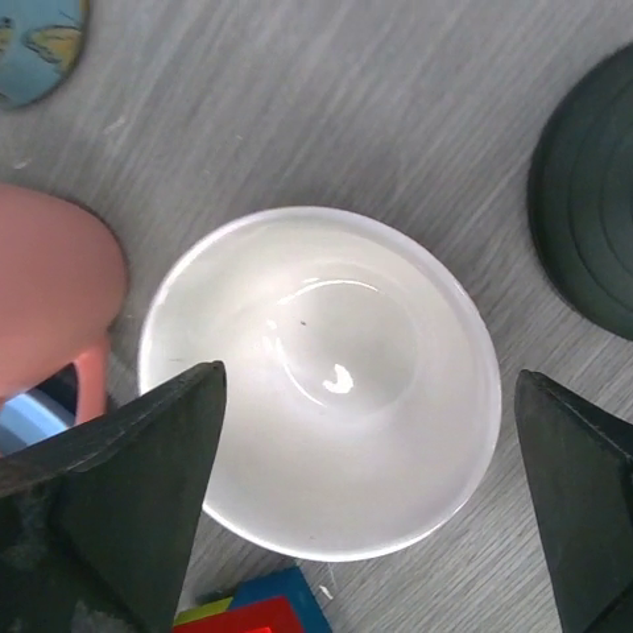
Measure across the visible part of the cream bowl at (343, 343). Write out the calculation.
Real size ≈ 11.3 cm
Edge pixels: (237, 219), (412, 544)
Apparent size = sqrt((412 - 237)^2 + (544 - 219)^2) = 369 px
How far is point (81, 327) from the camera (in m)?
0.211
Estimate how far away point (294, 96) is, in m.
0.217
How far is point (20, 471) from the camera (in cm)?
7.9
